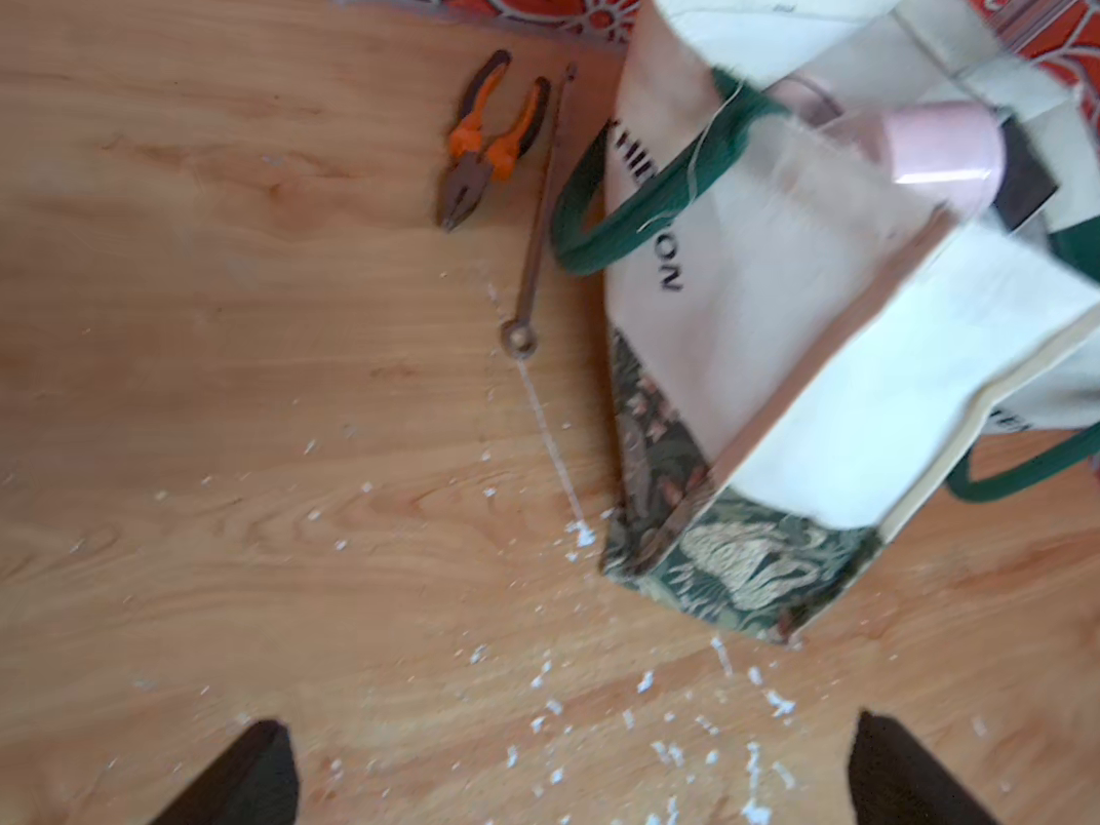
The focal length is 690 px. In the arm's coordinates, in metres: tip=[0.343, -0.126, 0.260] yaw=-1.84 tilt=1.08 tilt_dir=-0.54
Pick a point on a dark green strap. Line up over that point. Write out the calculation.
Dark green strap: pixel (585, 250)
Where the gripper would land: (304, 792)
Error right in the picture ≈ 0.071 m
Error up in the picture ≈ 0.201 m
Picture right, in the arm's axes = (cos(yaw), sin(yaw)) = (cos(-1.84), sin(-1.84)) = (-0.266, -0.964)
Picture up, in the arm's axes = (-sin(yaw), cos(yaw)) = (0.964, -0.266)
Move = error right × picture right + error up × picture up = 0.071 × (-0.266, -0.964) + 0.201 × (0.964, -0.266) = (0.175, -0.122) m
Goal = tip + move = (0.343, -0.126) + (0.175, -0.122) = (0.518, -0.248) m
Length of the move = √(0.175² + (-0.122)²) = 0.213 m
Lined up before the move (within 0.02 m)? 0.213 ≥ 0.02, so no
